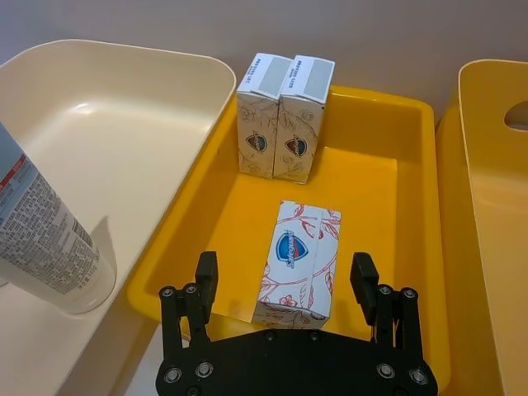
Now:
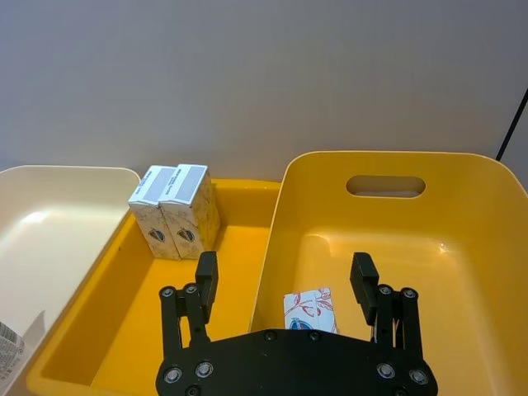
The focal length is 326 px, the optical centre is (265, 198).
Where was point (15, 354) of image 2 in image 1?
[92, 261]
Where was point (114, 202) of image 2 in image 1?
[185, 102]
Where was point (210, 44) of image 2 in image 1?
out of view
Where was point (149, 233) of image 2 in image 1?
[248, 138]
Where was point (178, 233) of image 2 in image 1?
[287, 142]
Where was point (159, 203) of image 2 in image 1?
[281, 97]
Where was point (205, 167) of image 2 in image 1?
[332, 63]
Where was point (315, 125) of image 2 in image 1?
[510, 18]
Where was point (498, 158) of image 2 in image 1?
out of view
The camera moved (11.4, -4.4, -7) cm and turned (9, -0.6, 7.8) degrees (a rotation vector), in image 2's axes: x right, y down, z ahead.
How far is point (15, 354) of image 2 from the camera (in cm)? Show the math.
In image 1: (92, 261)
Lens distortion: small
Corrected for the turn = (92, 261) rotated by (-9, 0.6, -7.8) degrees = (102, 340)
Parallax in x = 102 - 15 = 87 px
Pixels from centre = 102 - 265 = -163 px
Depth = (focal length * move right - pixels from centre * move ahead) / parallax = (326 * 11.4 - (-163) * (-7)) / 87 = (3716.4 - 1141) / 87 = 2575.4 / 87 = 29.6 cm
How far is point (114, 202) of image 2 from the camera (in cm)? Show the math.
In image 1: (185, 102)
Lens distortion: small
Corrected for the turn = (185, 102) rotated by (-9, 0.6, -7.8) degrees = (182, 167)
Parallax in x = 182 - 114 = 68 px
Pixels from centre = 182 - 265 = -83 px
Depth = (focal length * move right - pixels from centre * move ahead) / parallax = (326 * 11.4 - (-83) * (-7)) / 68 = (3716.4 - 581) / 68 = 3135.4 / 68 = 46.1 cm
